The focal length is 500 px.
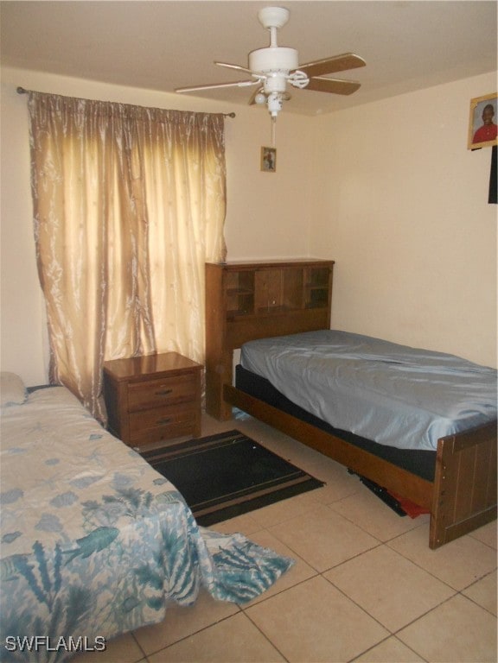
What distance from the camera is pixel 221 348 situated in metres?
3.91

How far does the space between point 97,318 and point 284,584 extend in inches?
86.7

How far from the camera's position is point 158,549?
1905 mm

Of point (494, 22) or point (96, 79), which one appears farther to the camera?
point (96, 79)

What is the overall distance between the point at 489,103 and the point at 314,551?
280cm

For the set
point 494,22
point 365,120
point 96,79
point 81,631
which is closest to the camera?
point 81,631

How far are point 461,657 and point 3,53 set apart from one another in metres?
3.63

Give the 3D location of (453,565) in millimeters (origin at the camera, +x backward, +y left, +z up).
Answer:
(-2338, -948, -1089)

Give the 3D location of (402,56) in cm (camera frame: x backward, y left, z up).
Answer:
(-281, -86, 153)

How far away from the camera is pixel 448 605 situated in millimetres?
2094

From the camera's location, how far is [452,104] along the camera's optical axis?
10.9 ft

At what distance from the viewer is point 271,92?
6.93 ft

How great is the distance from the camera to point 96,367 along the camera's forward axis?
363 centimetres

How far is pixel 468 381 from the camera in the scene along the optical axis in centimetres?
288

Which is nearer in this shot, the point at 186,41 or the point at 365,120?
the point at 186,41

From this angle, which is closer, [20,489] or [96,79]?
[20,489]

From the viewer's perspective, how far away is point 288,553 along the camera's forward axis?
95.3 inches

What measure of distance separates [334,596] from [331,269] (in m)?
2.78

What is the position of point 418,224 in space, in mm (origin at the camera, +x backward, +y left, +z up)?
(-3643, -1222, 772)

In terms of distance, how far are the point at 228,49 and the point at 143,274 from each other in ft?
5.34

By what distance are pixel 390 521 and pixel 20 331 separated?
2624mm

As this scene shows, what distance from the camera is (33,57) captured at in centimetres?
290

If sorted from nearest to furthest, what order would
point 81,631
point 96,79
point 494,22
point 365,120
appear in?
point 81,631, point 494,22, point 96,79, point 365,120
